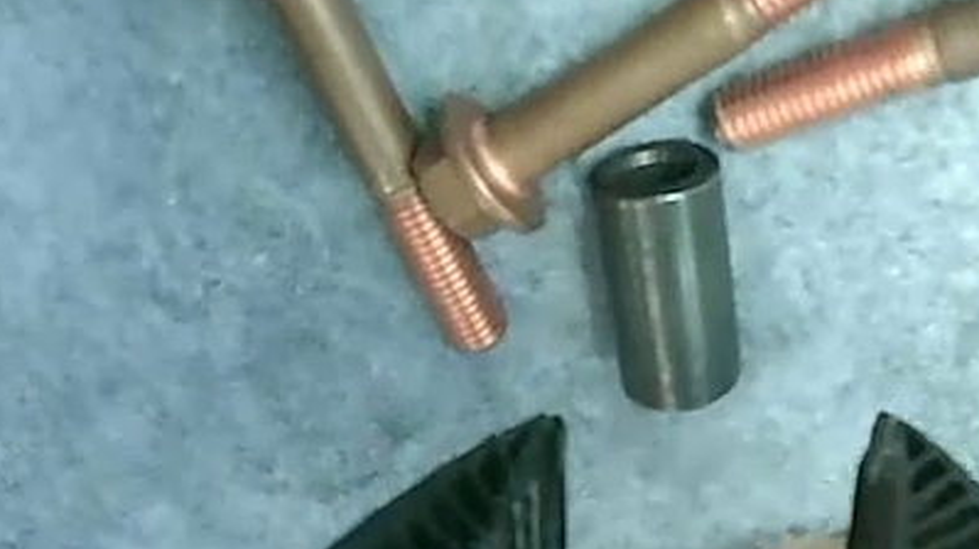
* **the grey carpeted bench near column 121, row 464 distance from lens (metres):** 0.192
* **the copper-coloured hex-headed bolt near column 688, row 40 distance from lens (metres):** 0.135
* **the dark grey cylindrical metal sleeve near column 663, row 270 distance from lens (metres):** 0.144
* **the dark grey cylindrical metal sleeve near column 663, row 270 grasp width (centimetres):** 1.7
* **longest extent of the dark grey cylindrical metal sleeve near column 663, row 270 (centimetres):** 3.7
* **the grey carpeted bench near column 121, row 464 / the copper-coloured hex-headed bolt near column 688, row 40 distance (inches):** 5.0
